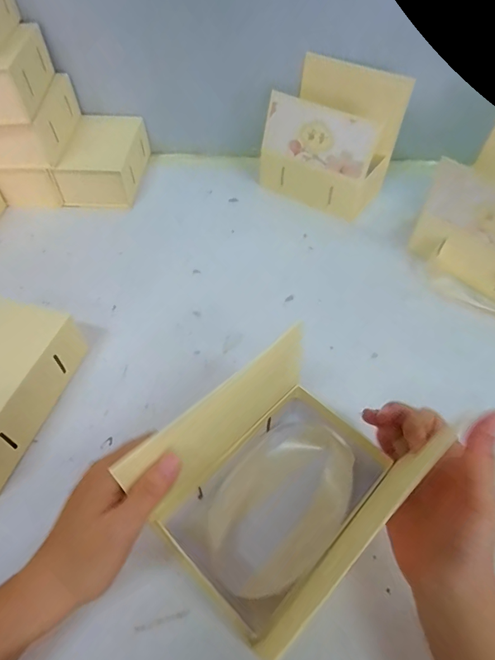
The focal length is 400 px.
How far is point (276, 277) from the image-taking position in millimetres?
506

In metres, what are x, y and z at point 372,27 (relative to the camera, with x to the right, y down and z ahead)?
(0.177, -0.427, 0.559)

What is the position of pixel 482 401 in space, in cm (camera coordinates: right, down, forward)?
(23.4, 7.1, 39.6)

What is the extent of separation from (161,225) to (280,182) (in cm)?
19.0

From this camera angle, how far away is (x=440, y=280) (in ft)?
1.646

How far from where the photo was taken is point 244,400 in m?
0.287

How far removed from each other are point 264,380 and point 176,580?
16.6cm

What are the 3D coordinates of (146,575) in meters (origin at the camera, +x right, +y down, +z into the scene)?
(-0.076, 0.186, 0.300)

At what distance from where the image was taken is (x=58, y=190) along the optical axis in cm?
56.6

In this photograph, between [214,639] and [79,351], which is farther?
[79,351]

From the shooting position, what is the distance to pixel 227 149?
0.682m

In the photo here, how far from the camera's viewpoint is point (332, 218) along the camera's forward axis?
0.574 metres

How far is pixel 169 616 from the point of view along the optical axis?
0.289 meters

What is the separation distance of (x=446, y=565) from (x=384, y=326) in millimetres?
268

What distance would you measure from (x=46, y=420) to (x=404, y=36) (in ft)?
2.195

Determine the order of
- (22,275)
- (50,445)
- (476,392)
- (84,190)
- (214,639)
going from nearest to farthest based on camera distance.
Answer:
(214,639) < (50,445) < (476,392) < (22,275) < (84,190)

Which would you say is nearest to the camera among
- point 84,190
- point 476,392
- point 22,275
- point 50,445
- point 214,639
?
point 214,639

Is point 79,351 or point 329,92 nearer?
point 79,351

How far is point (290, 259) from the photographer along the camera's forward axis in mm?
526

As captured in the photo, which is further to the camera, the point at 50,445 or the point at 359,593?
the point at 50,445

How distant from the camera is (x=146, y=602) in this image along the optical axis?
29.3 centimetres

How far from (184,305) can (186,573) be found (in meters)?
0.276

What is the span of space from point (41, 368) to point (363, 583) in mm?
320
